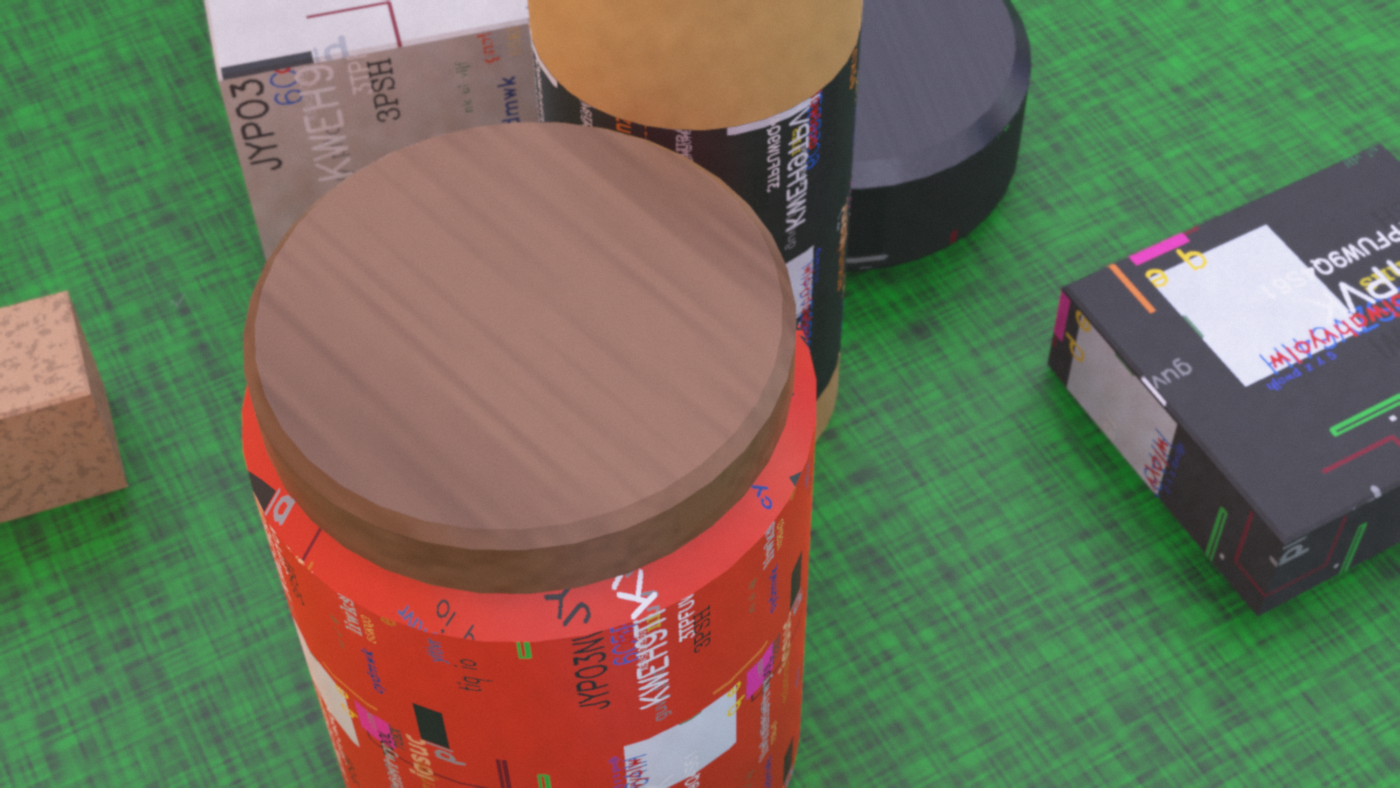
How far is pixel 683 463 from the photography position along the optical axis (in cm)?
28.8

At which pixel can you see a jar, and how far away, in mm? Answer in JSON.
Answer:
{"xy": [538, 466], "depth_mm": 288}

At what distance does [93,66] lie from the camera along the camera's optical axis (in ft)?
1.700

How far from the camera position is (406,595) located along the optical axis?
295 millimetres

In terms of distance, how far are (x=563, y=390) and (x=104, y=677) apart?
0.163 meters

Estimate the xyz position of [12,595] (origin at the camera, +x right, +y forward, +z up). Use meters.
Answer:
(-0.139, 0.425, -0.041)

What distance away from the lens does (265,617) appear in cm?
42.1

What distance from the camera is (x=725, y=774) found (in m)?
0.350

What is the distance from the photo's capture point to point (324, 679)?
33.7 centimetres

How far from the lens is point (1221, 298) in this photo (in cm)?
43.3

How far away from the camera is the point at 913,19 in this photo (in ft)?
1.554

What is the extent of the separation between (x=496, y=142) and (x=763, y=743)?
111 mm

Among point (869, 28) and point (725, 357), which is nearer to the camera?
point (725, 357)

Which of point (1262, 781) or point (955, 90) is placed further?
point (955, 90)

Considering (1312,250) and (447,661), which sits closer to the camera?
(447,661)

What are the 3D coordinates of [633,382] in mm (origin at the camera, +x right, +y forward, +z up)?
(-9, 296, 2)

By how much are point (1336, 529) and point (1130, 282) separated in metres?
0.067

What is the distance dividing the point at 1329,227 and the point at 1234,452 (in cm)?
6.5
